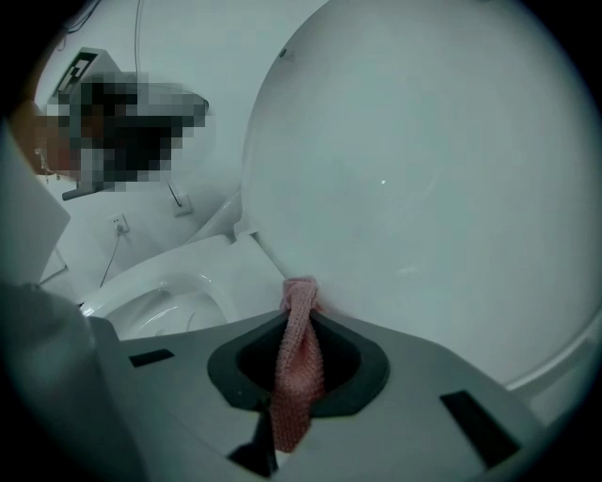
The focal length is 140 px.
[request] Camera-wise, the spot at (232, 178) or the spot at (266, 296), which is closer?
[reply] the spot at (266, 296)
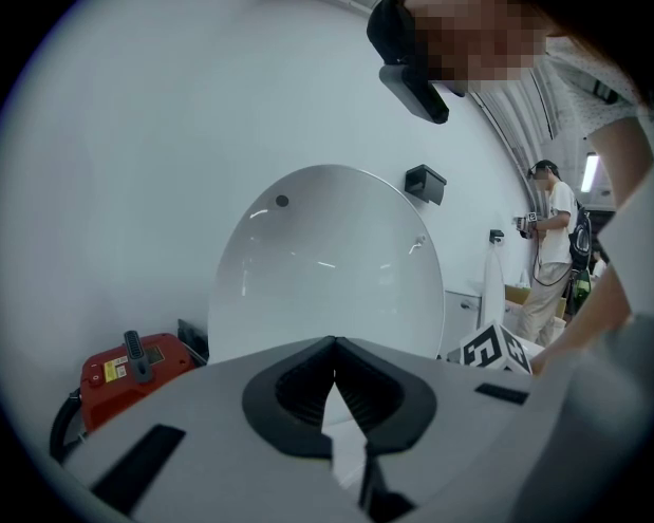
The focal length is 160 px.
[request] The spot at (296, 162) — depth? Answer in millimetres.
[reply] 482 millimeters
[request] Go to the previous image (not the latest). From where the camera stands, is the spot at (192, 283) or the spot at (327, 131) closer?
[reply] the spot at (327, 131)
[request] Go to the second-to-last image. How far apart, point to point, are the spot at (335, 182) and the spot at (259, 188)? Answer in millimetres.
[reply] 135 millimeters
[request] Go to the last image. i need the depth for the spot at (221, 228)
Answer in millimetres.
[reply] 438 millimeters
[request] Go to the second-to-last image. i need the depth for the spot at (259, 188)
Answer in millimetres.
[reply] 205 millimeters
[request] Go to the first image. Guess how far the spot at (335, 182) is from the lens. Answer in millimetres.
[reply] 111 millimeters
